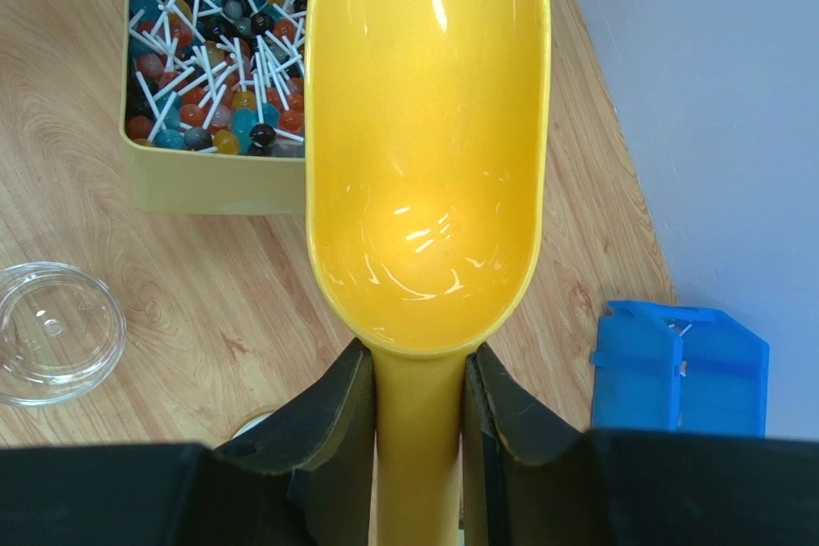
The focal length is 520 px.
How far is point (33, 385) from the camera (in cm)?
34.0
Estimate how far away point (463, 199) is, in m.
0.128
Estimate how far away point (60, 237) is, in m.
0.348
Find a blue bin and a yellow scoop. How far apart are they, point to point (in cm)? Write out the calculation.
Blue bin: pixel (656, 375), depth: about 50.9 cm
Yellow scoop: pixel (427, 67), depth: about 12.1 cm
Offset in the image plane: about 27.2 cm
Depth offset = 50.9 - 12.1 = 38.8 cm
Total distance = sqrt(offset in the image plane^2 + depth offset^2) = sqrt(27.2^2 + 38.8^2) = 47.4 cm
